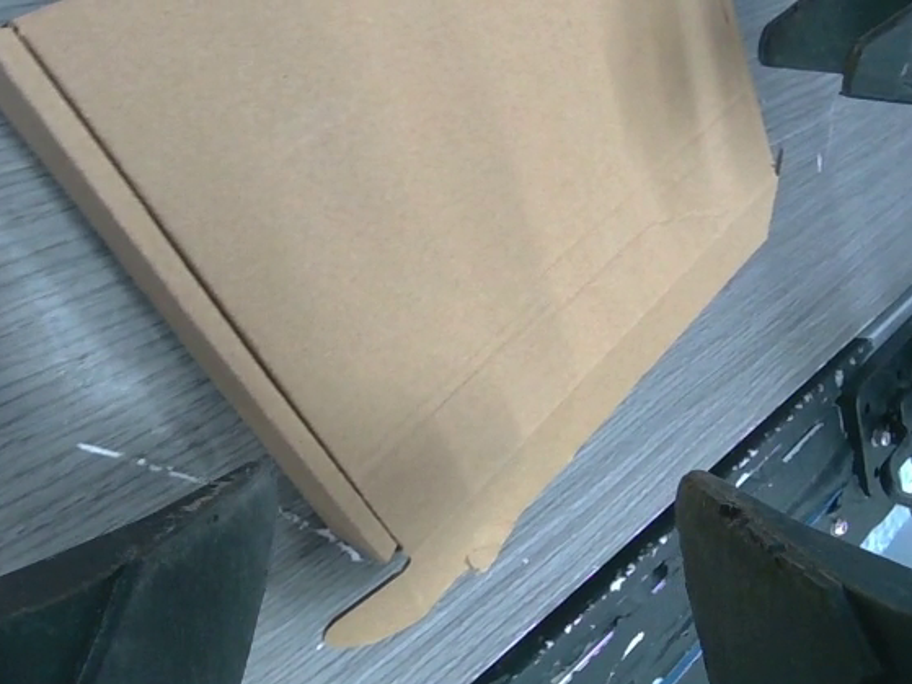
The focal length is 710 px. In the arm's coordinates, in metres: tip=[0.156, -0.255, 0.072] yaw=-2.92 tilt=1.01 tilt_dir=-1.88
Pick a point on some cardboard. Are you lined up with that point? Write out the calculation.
Cardboard: pixel (426, 196)
Where the gripper would land if lowered straight down: (405, 465)
Error right in the image ≈ 0.004 m
Error up in the image ≈ 0.064 m
Image right, in the arm's axes = (cos(yaw), sin(yaw)) = (cos(-2.92), sin(-2.92)) = (-0.976, -0.220)
Image up, in the arm's axes = (-sin(yaw), cos(yaw)) = (0.220, -0.976)
Move = error right × image right + error up × image up = 0.004 × (-0.976, -0.220) + 0.064 × (0.220, -0.976) = (0.010, -0.063) m
Goal = tip + move = (0.156, -0.255) + (0.010, -0.063) = (0.166, -0.318) m
Distance to move = √(0.010² + (-0.063)²) = 0.064 m
Lined up (within 0.02 m)? 0.064 ≥ 0.02, so no
